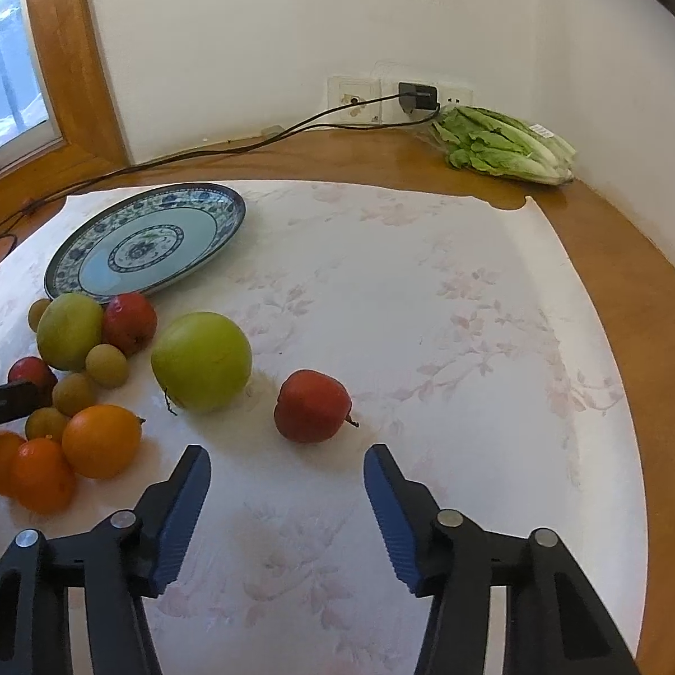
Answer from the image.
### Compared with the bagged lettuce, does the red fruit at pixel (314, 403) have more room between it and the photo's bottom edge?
no

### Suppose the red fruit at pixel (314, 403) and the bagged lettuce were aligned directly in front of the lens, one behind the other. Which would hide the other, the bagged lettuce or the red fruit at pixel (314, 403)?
the red fruit

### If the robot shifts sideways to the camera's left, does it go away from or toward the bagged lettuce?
away from

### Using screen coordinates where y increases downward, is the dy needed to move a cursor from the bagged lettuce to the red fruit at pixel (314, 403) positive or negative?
positive

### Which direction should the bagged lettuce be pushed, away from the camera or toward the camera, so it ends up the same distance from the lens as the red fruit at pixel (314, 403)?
toward the camera

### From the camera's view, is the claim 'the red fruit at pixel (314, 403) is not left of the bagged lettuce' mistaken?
yes

